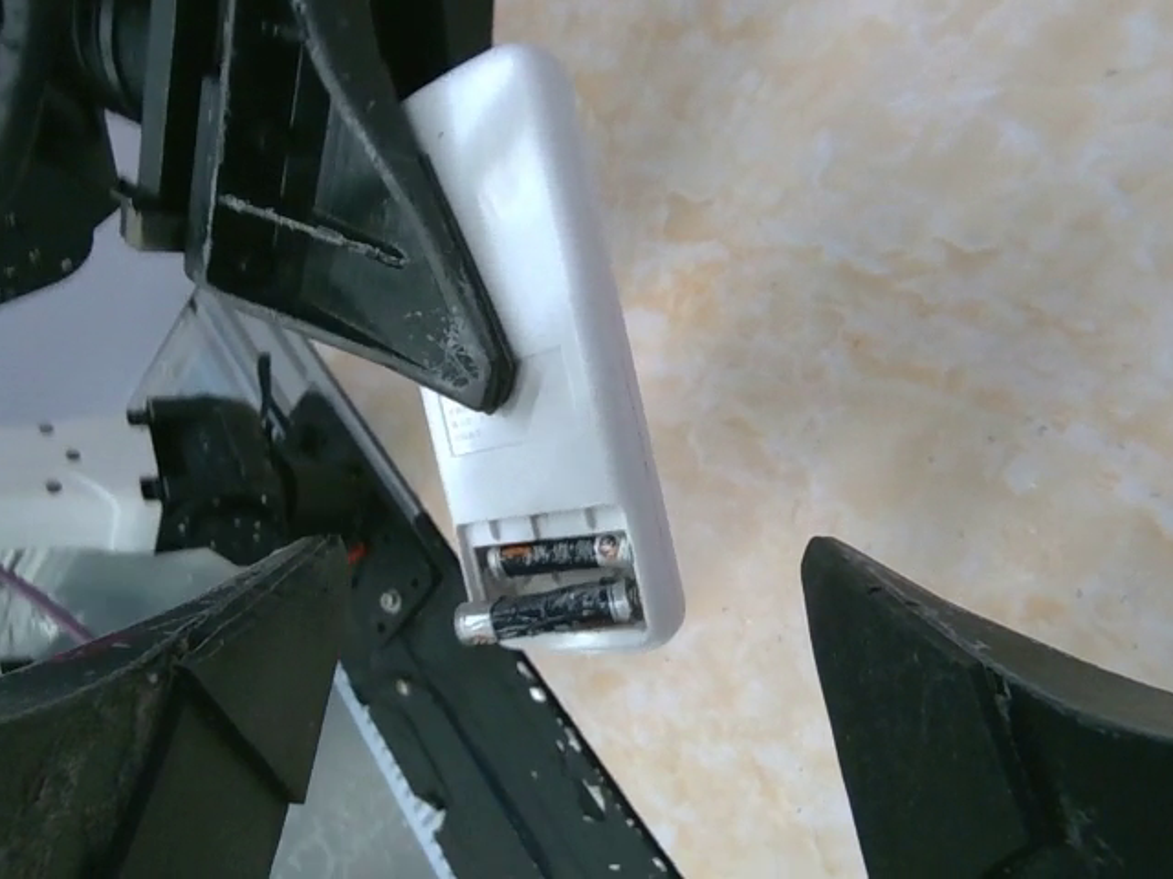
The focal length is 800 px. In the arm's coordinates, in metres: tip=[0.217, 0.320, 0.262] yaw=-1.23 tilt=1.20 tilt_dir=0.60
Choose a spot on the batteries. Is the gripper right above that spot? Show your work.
Batteries: at (552, 610)
Going straight down, the gripper lands at: (628, 564)
Gap right in the picture ≈ -0.021 m
Gap up in the picture ≈ -0.009 m
Picture right, in the arm's axes = (cos(yaw), sin(yaw)) = (cos(-1.23), sin(-1.23)) = (0.334, -0.942)
Picture up, in the arm's axes = (-sin(yaw), cos(yaw)) = (0.942, 0.334)
Move = gap right × picture right + gap up × picture up = -0.021 × (0.334, -0.942) + (-0.009) × (0.942, 0.334) = (-0.015, 0.017) m
Goal = tip + move = (0.217, 0.320) + (-0.015, 0.017) = (0.202, 0.337) m
Distance to move = √((-0.015)² + 0.017²) = 0.023 m
Lined up (within 0.02 m)? 0.023 ≥ 0.02, so no
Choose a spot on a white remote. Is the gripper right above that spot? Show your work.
White remote: at (537, 238)
Going straight down, the gripper lands at: (628, 564)
Gap right in the picture ≈ -0.005 m
Gap up in the picture ≈ 0.064 m
Picture right, in the arm's axes = (cos(yaw), sin(yaw)) = (cos(-1.23), sin(-1.23)) = (0.334, -0.942)
Picture up, in the arm's axes = (-sin(yaw), cos(yaw)) = (0.942, 0.334)
Move = gap right × picture right + gap up × picture up = -0.005 × (0.334, -0.942) + 0.064 × (0.942, 0.334) = (0.059, 0.026) m
Goal = tip + move = (0.217, 0.320) + (0.059, 0.026) = (0.276, 0.346) m
Distance to move = √(0.059² + 0.026²) = 0.064 m
Lined up (within 0.02 m)? 0.064 ≥ 0.02, so no
